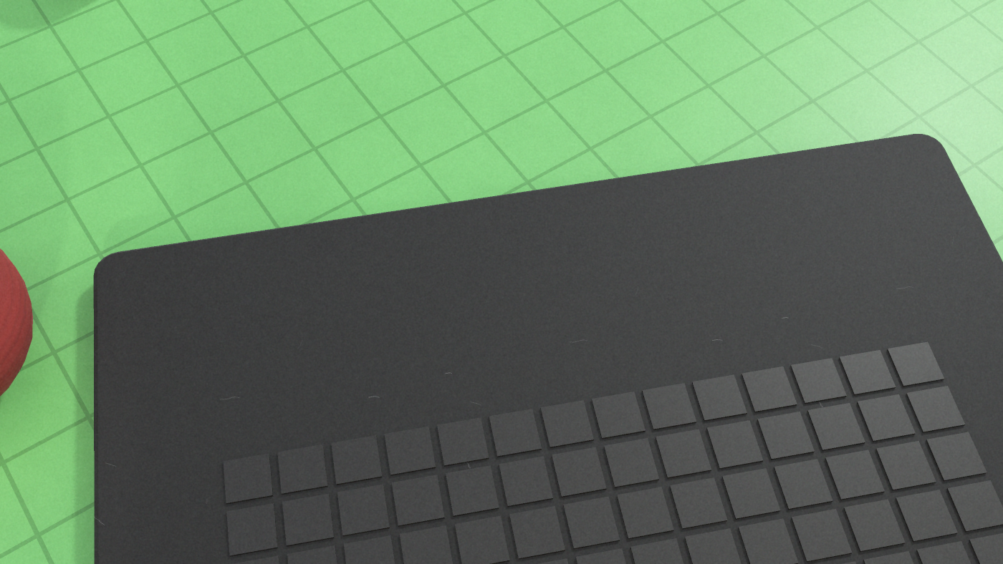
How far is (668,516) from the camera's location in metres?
0.399

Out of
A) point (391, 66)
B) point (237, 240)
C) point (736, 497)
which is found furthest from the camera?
point (391, 66)

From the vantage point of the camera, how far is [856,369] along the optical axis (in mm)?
431

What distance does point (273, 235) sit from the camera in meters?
0.463

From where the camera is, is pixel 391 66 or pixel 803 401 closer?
pixel 803 401

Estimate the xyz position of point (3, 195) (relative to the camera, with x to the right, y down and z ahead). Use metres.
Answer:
(-0.209, -0.036, 0.487)

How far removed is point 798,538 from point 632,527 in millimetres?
56

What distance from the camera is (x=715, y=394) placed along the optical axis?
0.425 metres

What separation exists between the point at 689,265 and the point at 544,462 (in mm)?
103

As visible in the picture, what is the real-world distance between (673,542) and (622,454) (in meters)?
0.036

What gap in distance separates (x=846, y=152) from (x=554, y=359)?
161mm

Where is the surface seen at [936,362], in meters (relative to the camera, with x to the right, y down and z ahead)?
(0.162, 0.030, 0.433)

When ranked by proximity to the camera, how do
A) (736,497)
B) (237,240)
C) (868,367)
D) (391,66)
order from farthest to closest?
(391,66), (237,240), (868,367), (736,497)

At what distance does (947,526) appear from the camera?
0.398 meters

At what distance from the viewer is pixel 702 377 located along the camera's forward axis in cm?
42.9

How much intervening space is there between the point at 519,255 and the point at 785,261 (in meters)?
0.105

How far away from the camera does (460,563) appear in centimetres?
39.0

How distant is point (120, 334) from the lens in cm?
43.7

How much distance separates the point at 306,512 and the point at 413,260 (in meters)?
0.110

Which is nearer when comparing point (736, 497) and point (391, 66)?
point (736, 497)

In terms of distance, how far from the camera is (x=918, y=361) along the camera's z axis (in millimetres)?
433

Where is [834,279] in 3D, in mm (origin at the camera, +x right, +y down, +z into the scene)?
(130, -1, 454)
